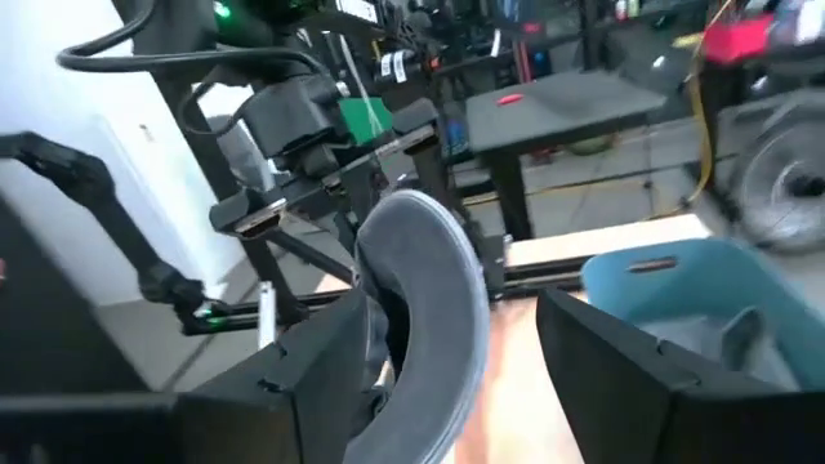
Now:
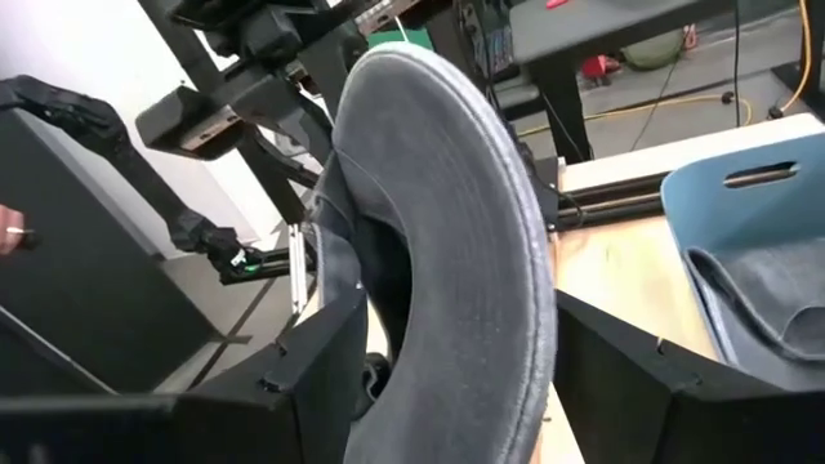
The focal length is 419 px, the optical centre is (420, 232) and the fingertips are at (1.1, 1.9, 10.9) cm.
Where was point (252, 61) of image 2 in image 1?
[301, 176]
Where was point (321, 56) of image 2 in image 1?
[355, 178]
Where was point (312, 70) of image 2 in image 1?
[347, 186]
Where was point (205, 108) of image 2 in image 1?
[257, 205]
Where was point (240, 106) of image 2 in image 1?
[291, 207]
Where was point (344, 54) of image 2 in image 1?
[369, 177]
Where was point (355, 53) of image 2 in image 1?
[376, 175]
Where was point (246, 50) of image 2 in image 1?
[300, 170]
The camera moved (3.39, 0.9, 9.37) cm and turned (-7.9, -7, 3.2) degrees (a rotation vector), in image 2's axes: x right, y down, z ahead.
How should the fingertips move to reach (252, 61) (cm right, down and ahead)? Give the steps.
Same point in image 1: (301, 176)
Lens distortion: small
With the camera's turn undone = (301, 176) rotated by (7.9, 7, -3.2) degrees = (348, 123)
Shift in x = 348 − 252 = 96 px
Pixels from centre = 348 − 420 = -72 px
Depth = (focal length × move right − pixels from centre × move ahead) ÷ shift = (419 × 3.39 − (-72) × 9.37) ÷ 96 = (1420.41 − (-674.64)) ÷ 96 = 2095.05 ÷ 96 = 21.8 cm
Right of the camera = (x − centre x) × depth ÷ focal length = (252 − 420) × 21.8 ÷ 419 = -8.7 cm
Down from the camera = (y − centre y) × depth ÷ focal length = (61 − 232) × 21.8 ÷ 419 = -8.9 cm
From the fingertips = (right, down, depth) − fingertips = (-8.7, -8.9, 21.8) − (1.1, 1.9, 10.9) = (-9.8, -10.8, 10.9) cm
Would closing now pinch that exact spot? no
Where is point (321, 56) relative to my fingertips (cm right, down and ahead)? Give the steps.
Same point in image 1: (355, 178)
Lens distortion: small
With the camera's turn undone = (355, 178) rotated by (7.9, 7, -3.2) degrees = (401, 121)
Shift in x = 401 − 321 = 80 px
Pixels from centre = 401 − 420 = -19 px
Depth = (focal length × move right − pixels from centre × move ahead) ÷ shift = (419 × 3.39 − (-19) × 9.37) ÷ 80 = (1420.41 − (-178.03)) ÷ 80 = 1598.44 ÷ 80 = 20.0 cm
Right of the camera = (x − centre x) × depth ÷ focal length = (321 − 420) × 20.0 ÷ 419 = -4.7 cm
Down from the camera = (y − centre y) × depth ÷ focal length = (56 − 232) × 20.0 ÷ 419 = -8.4 cm
From the fingertips = (right, down, depth) − fingertips = (-4.7, -8.4, 20.0) − (1.1, 1.9, 10.9) = (-5.8, -10.3, 9.1) cm
Would closing now pinch that exact spot? no
